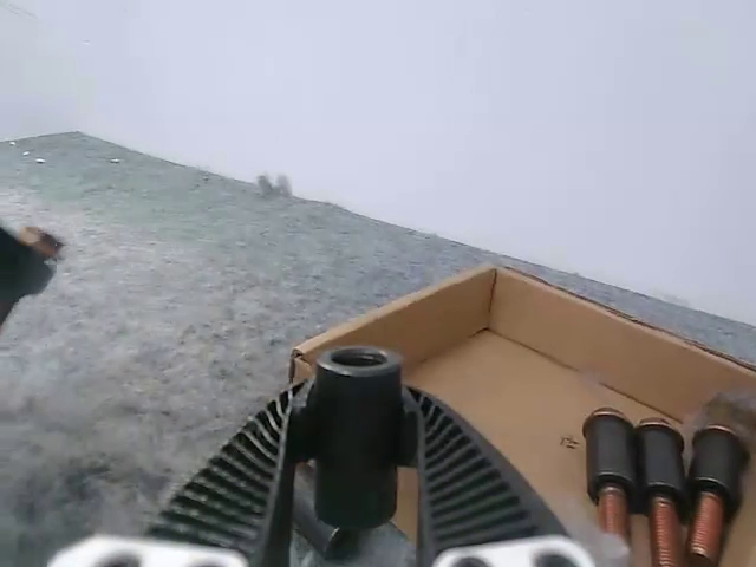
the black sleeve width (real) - 2.2 cm
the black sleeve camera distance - 11.7 cm
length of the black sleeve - 4.1 cm
